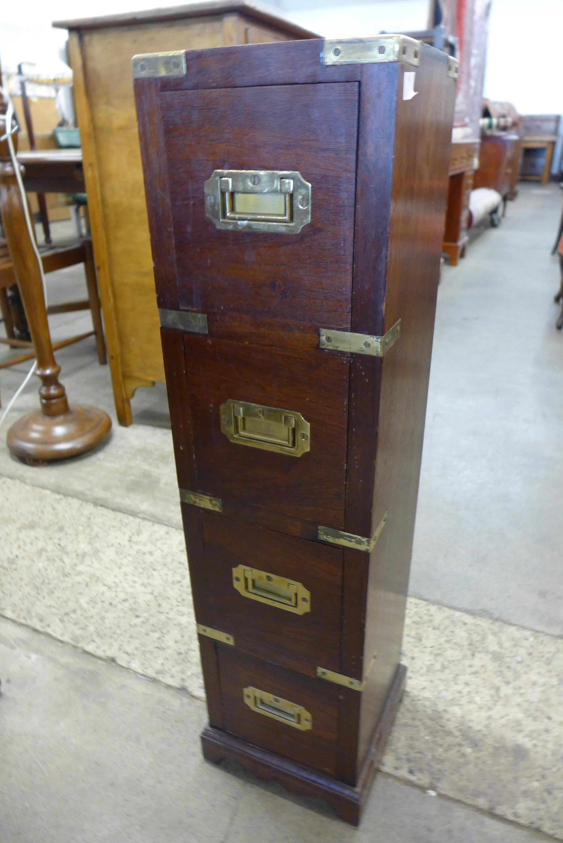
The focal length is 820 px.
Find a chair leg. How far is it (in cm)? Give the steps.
Location: (95, 301)
Edges: (86, 240), (102, 362)
Span in the image = sqrt((102 - 86)^2 + (362 - 240)^2) = 123 px
Real span: about 38.9 cm
Distance from the camera = focal length * real span / span in the image = 820 * 38.9 / 123 = 259.3 cm
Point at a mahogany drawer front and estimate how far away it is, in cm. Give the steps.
Location: (273, 147)
Edges: (251, 87), (278, 323)
Span in the image = sqrt((278 - 251)^2 + (323 - 87)^2) = 238 px
Real span: about 24.4 cm
Distance from the camera = focal length * real span / span in the image = 820 * 24.4 / 238 = 84.1 cm
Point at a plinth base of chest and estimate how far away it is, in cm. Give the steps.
Location: (305, 775)
Edges: (204, 757), (380, 757)
Span in the image = 380 - 204 = 176 px
Real span: about 24.7 cm
Distance from the camera = focal length * real span / span in the image = 820 * 24.7 / 176 = 115.1 cm
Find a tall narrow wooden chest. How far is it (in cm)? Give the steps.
Location: (298, 378)
Edges: (298, 47), (304, 791)
Span in the image = sqrt((304 - 298)^2 + (791 - 47)^2) = 744 px
Real span: about 83.2 cm
Distance from the camera = focal length * real span / span in the image = 820 * 83.2 / 744 = 91.7 cm
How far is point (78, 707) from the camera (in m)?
1.31
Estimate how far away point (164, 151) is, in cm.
86.4
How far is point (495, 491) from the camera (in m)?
1.90
